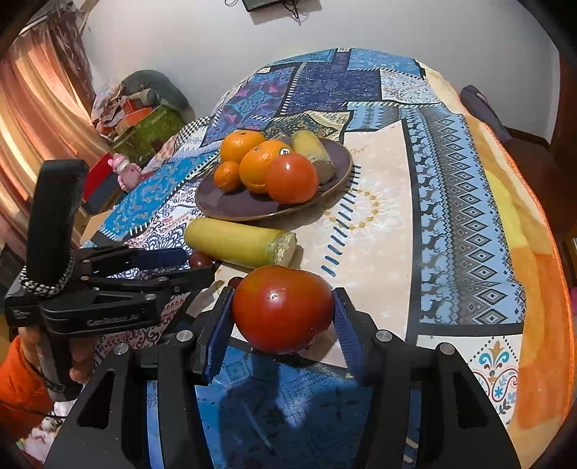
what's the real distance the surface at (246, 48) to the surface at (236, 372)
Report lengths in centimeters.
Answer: About 156.6 cm.
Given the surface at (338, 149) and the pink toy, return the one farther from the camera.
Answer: The pink toy.
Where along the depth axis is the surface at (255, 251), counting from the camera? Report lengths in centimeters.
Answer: About 16.8 cm.
